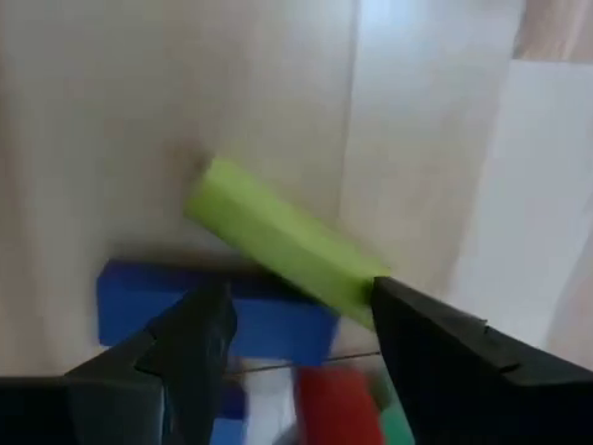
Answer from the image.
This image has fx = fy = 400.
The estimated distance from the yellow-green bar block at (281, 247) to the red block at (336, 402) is 0.067 m.
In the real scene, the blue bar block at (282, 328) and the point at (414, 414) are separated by 0.051 m, point to point.
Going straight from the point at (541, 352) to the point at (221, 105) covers 0.092 m.
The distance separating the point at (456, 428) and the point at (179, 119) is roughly 0.097 m.
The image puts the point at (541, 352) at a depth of 0.069 m.
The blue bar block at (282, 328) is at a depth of 0.127 m.
